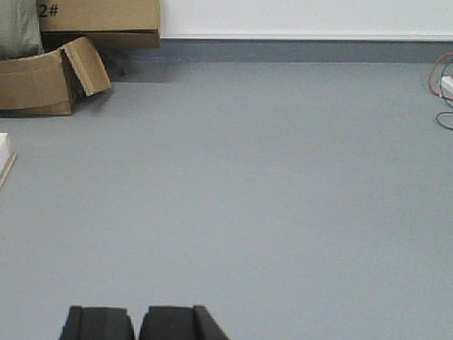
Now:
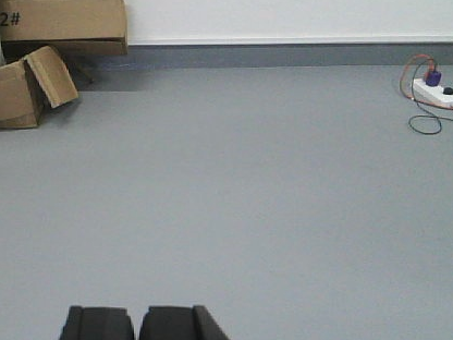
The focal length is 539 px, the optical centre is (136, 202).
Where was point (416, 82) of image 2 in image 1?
[445, 79]
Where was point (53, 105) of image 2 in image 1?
[88, 93]
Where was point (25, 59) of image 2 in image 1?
[62, 49]
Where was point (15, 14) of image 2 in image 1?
[54, 6]
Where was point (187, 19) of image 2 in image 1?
[219, 13]
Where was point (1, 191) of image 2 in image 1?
[37, 172]
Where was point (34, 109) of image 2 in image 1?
[69, 97]
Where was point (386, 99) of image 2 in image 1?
[414, 95]
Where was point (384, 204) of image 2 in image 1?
[409, 194]
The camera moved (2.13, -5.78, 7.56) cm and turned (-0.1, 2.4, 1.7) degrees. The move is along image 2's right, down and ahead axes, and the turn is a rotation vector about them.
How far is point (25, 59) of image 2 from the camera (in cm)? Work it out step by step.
Same point in image 1: (62, 49)
Lens distortion: small
Without the rotation = (62, 49) rotated by (0.1, -2.4, -1.7) degrees = (34, 50)
Disparity in x = 34 - 25 = 9 px, too small to triangulate
Depth ~ 197.6 cm
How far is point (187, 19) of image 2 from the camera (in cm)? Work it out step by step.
Same point in image 1: (219, 13)
Lens distortion: small
Without the rotation = (219, 13) rotated by (0.1, -2.4, -1.7) degrees = (190, 11)
Disparity in y = 11 - 19 = -8 px, too small to triangulate
Depth ~ 240.7 cm
